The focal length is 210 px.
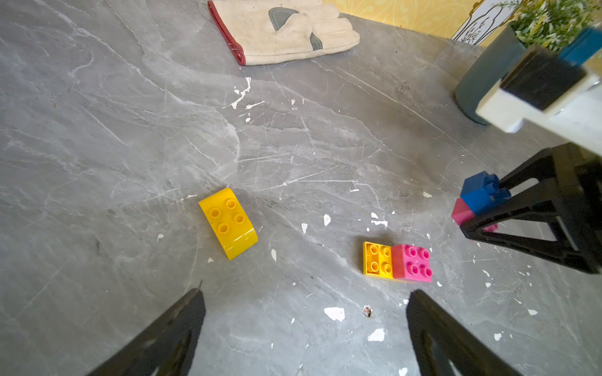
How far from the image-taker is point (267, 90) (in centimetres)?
30.6

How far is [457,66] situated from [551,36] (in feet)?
0.69

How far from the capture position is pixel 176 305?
8.5 centimetres

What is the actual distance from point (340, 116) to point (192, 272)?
0.27m

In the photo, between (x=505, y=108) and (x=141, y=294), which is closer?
(x=505, y=108)

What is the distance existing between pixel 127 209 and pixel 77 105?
0.411ft

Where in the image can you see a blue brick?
[482,194]

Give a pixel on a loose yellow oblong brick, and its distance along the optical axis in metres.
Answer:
[228,223], 0.198 metres

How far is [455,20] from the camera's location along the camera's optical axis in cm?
56.2

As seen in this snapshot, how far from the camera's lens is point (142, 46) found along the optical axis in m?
0.27

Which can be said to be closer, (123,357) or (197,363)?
(123,357)

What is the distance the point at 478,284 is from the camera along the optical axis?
0.27m

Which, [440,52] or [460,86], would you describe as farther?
[440,52]

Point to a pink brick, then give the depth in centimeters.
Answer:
[460,214], 20.5 centimeters

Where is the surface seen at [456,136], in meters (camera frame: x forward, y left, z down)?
(0.390, -0.286, -0.078)

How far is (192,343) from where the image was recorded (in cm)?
9.8

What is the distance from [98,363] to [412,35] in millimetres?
712

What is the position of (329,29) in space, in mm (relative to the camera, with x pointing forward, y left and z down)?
(390, -49, -265)

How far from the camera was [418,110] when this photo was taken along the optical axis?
39.0cm

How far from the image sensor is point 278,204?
0.24 meters
